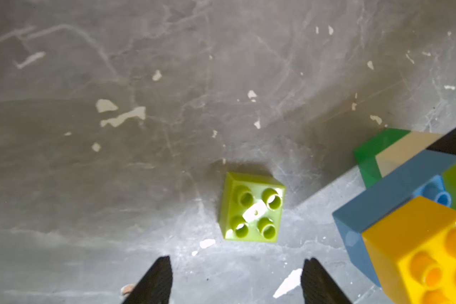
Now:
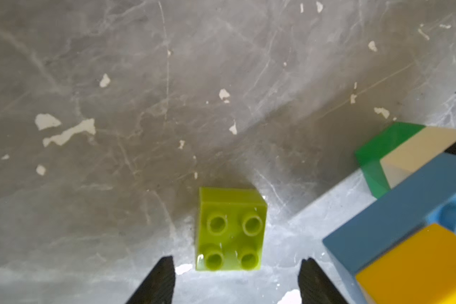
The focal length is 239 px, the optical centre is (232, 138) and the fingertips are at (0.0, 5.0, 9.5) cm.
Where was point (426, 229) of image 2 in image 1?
[414, 200]
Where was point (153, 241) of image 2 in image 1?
[184, 216]
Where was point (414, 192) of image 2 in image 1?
[404, 176]
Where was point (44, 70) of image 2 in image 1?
[109, 63]
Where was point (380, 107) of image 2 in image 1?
[374, 115]
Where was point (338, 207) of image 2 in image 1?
[338, 197]
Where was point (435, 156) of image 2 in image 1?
[419, 152]
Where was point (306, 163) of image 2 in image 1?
[314, 157]
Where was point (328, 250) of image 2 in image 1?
[337, 221]
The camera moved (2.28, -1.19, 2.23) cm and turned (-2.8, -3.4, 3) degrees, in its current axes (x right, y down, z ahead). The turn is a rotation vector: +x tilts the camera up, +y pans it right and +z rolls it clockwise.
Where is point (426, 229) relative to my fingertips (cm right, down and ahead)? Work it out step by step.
Same point in image 1: (414, 200)
Lens distortion: small
Without the rotation = (414, 200) rotated by (2.8, 3.4, -3) degrees = (438, 180)
Parallax in y = 180 - 229 = -49 px
Pixels from centre = 180 - 138 = 42 px
Depth = (focal length · move down - pixels from centre · move ahead) / parallax = (239 · (-1.19) - 42 · 2.23) / (-49) = (-284.41 - 93.66) / (-49) = -378.07 / (-49) = 7.7 cm
Right of the camera = (x - centre x) · depth / focal length = (426 - 232) · 7.7 / 239 = 6.3 cm
Down from the camera = (y - centre y) · depth / focal length = (229 - 138) · 7.7 / 239 = 2.9 cm
Offset = (right, down, depth) - fingertips = (6.3, 2.9, 7.7) - (0.0, 5.0, 9.5) = (6.3, -2.1, -1.8) cm
Between the fingers? no
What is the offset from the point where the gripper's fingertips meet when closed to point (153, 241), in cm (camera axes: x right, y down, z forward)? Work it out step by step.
Same point in image 1: (184, 216)
Lens distortion: small
Without the rotation = (184, 216) rotated by (2.8, 3.4, -3) degrees = (203, 205)
Parallax in x = 203 - 153 = 50 px
Pixels from centre = 203 - 232 = -29 px
Depth = (focal length · move right - pixels from centre · move ahead) / parallax = (239 · 2.28 - (-29) · 2.23) / 50 = (544.92 - (-64.67)) / 50 = 609.59 / 50 = 12.2 cm
Right of the camera ≈ -4.0 cm
Down from the camera ≈ 4.9 cm
Offset = (right, down, depth) - fingertips = (-4.0, 4.9, 12.2) - (0.0, 5.0, 9.5) = (-4.0, -0.1, 2.7) cm
Between the fingers? no
